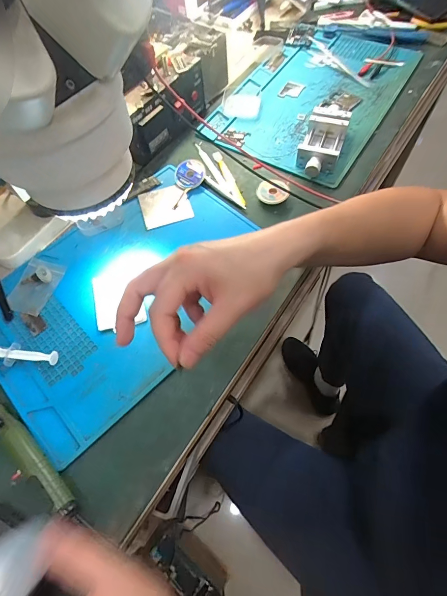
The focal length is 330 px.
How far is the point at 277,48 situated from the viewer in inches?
24.04

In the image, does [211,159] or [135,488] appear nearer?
[135,488]

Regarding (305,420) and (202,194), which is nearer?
(202,194)

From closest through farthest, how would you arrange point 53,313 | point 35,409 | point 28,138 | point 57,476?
point 28,138 < point 57,476 < point 35,409 < point 53,313

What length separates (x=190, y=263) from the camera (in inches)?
9.52

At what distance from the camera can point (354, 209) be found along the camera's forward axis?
0.31 meters

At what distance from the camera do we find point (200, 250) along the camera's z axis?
24.6cm

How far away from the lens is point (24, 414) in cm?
34.6

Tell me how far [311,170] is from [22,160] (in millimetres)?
361

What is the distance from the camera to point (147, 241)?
44.3 centimetres

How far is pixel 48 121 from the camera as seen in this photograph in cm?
18.9

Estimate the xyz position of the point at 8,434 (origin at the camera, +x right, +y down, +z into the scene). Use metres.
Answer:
(-0.205, 0.130, 0.317)

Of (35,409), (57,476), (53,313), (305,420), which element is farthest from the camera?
(305,420)

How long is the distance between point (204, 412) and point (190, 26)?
2.435 feet

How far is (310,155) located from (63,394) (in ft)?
1.42

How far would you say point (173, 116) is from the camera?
494mm

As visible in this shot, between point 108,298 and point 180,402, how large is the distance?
151 mm

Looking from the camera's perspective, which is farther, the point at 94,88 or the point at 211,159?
the point at 211,159

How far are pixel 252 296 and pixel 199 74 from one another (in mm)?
425

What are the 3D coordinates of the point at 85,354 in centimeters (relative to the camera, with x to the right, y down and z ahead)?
(-15.6, 6.3, 37.5)

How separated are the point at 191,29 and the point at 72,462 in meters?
0.79

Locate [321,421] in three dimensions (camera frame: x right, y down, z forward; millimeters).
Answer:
(299, 377, 1015)

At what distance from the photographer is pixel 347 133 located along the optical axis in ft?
1.63
